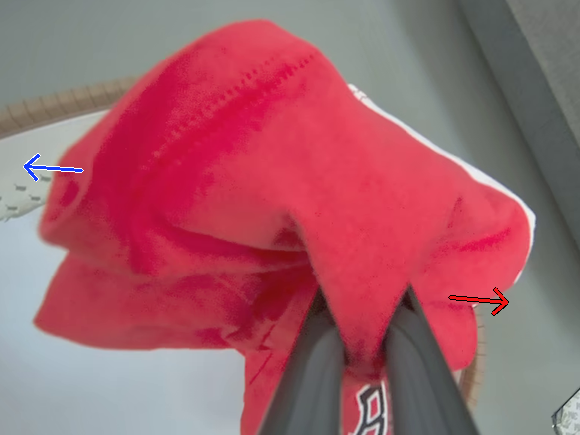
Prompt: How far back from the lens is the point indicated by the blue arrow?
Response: About 8.2 inches from the camera.

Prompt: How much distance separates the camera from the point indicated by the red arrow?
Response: Looks like 14.6 inches.

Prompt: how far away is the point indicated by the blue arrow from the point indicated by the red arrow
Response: ~16.8 inches

